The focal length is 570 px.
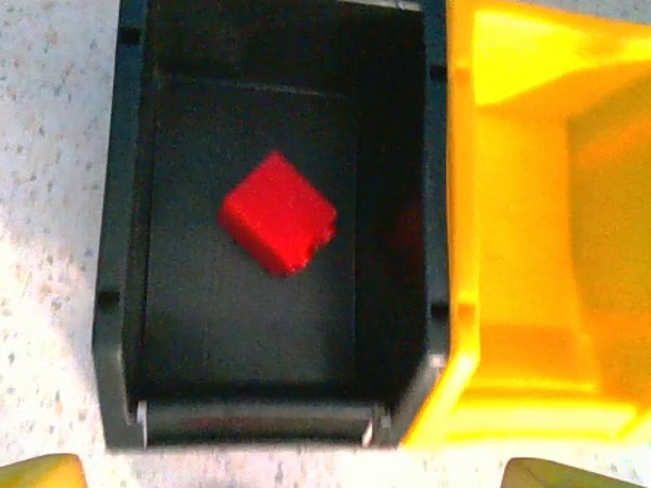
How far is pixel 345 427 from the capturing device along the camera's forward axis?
226 mm

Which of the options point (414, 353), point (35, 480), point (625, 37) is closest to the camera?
point (35, 480)

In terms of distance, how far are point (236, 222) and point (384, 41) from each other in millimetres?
97

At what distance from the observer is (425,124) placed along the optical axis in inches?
8.42

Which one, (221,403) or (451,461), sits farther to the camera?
(451,461)

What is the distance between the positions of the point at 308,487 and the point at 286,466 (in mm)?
14

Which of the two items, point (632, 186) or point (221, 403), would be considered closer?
point (221, 403)

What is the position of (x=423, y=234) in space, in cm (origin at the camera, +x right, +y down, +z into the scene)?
(3.5, -0.3, 20.7)

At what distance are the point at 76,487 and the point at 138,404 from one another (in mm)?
123

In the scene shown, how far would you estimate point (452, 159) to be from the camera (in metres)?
0.213

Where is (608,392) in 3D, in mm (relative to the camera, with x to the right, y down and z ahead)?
(136, 72, 278)

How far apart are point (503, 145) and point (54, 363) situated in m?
0.247

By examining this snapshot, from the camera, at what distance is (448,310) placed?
0.664 feet

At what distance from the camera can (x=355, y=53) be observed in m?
0.249

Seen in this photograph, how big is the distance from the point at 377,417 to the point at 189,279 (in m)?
0.103

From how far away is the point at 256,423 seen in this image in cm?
21.6

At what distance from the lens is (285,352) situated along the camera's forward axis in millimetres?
260

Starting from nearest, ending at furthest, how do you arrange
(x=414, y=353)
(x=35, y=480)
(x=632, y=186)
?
(x=35, y=480) < (x=414, y=353) < (x=632, y=186)

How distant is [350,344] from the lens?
0.268 meters

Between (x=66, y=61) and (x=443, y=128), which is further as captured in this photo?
(x=66, y=61)

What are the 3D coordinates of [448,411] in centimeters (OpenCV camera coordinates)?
(4.8, 6.6, 22.1)

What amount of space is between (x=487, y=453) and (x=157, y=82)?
24.1 cm

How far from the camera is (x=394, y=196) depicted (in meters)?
0.235
